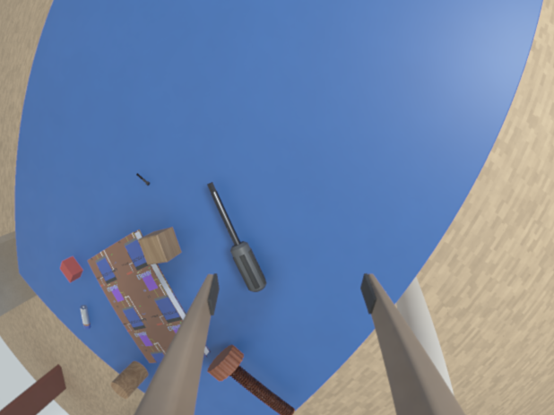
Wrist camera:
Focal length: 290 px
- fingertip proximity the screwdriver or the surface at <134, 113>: The screwdriver
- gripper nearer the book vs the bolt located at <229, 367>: The bolt
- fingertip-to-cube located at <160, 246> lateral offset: Left: 131 mm
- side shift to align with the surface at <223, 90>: Left: 58 mm
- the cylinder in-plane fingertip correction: Left: 249 mm, down: 320 mm
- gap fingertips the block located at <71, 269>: 411 mm
